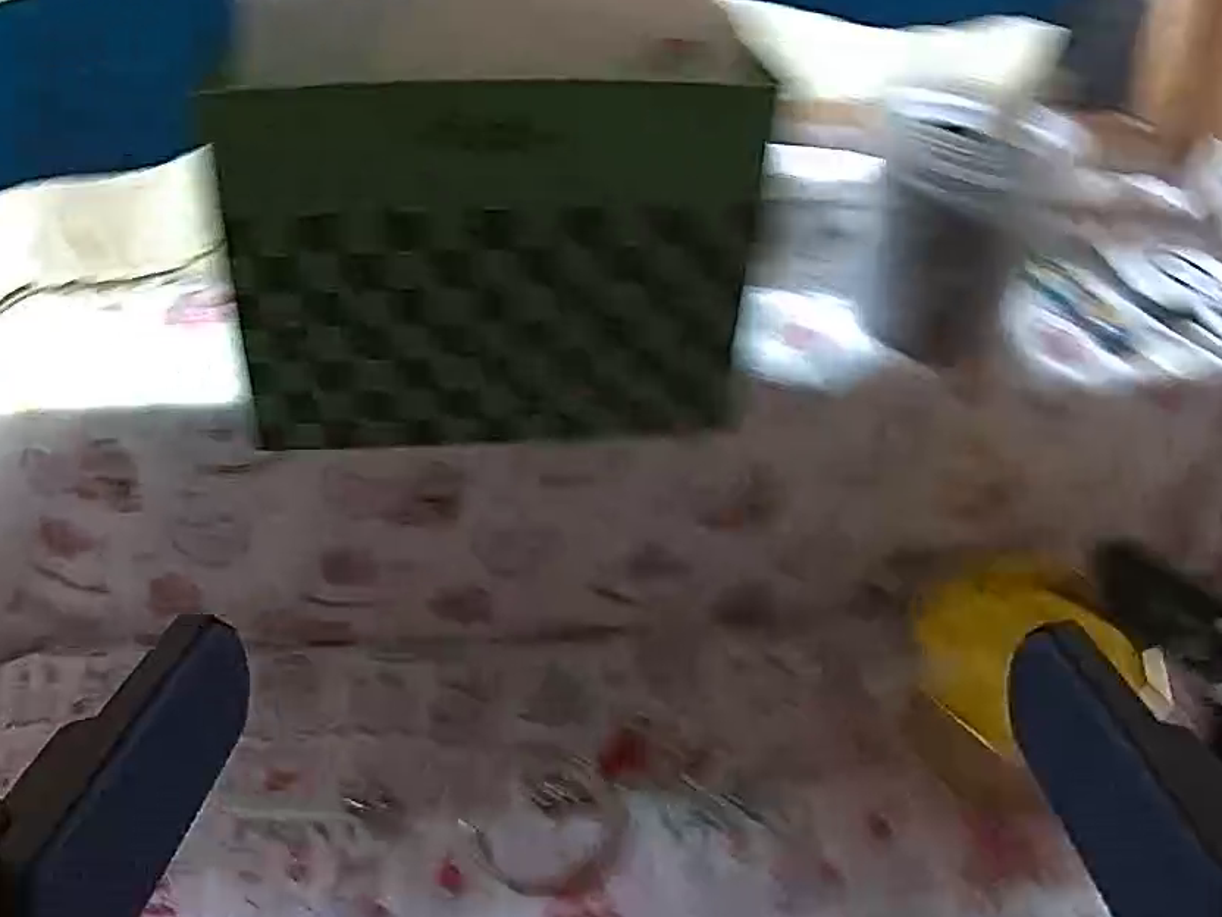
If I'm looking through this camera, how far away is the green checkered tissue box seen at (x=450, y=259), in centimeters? 26.0
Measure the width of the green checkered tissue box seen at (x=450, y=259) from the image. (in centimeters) 15.7
